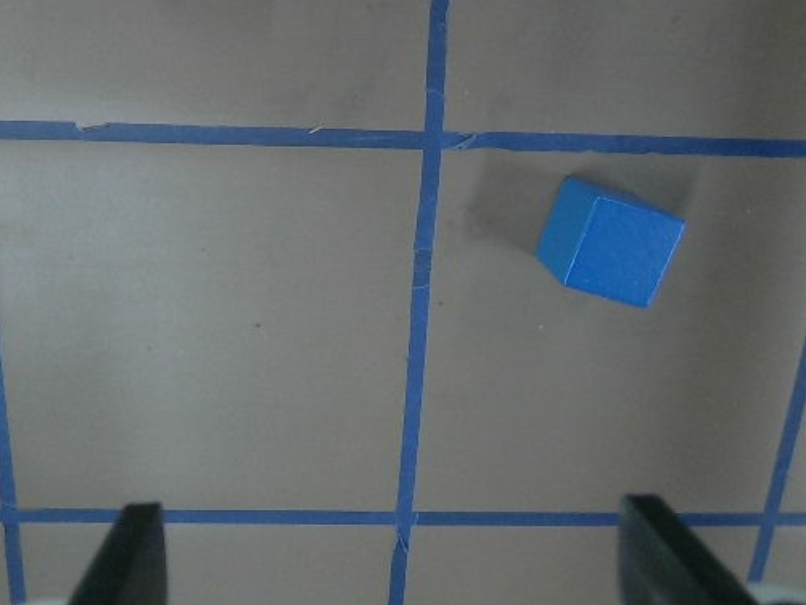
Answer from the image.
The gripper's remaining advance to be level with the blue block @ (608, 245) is 21.5cm.
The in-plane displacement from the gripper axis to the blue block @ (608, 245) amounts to 12.4cm right and 3.5cm up.
